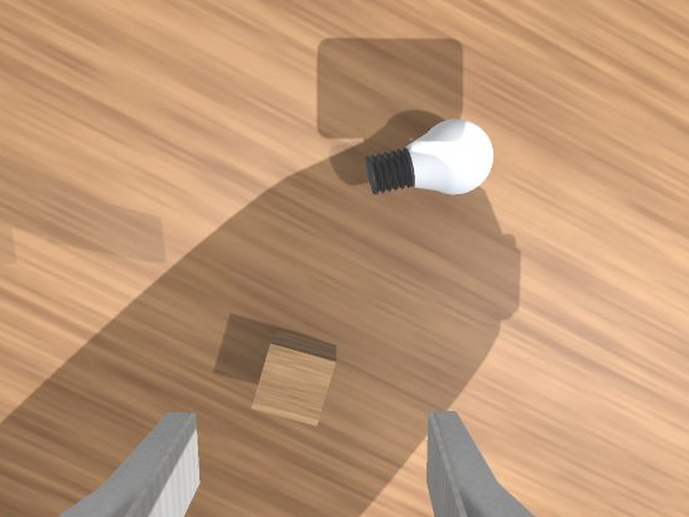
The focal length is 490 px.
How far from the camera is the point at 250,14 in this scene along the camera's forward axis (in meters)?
0.21

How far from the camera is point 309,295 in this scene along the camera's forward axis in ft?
0.72

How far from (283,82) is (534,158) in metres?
0.12

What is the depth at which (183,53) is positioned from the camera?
0.21 meters

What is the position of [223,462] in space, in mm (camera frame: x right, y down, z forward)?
(-54, 91, 224)

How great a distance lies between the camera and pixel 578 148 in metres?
0.22

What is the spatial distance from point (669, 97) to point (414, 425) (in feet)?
0.62

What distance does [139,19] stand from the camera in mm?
210

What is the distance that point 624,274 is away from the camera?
8.68 inches

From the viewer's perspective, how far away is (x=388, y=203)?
0.22 m

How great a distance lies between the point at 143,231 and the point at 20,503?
0.431 feet

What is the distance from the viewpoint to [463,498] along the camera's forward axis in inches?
2.99

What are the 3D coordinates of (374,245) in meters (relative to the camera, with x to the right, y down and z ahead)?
(0.013, -0.006, 0.218)
